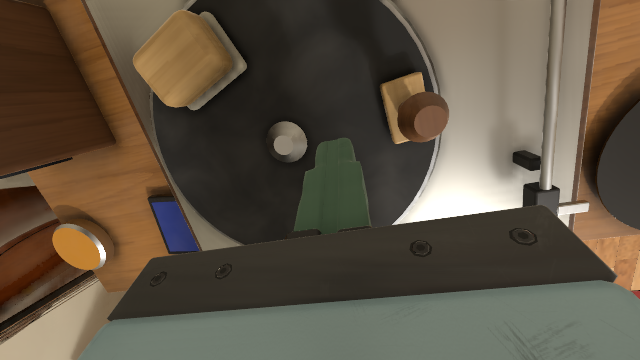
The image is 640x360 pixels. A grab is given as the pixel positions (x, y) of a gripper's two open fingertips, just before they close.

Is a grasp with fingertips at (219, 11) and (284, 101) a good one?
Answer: No

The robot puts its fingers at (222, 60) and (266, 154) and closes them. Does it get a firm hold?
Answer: No

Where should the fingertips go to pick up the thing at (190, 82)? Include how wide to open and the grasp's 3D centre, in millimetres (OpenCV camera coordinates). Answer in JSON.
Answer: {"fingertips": [[154, 15], [240, 109]], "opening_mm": 86, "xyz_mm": [-91, -87, 188]}

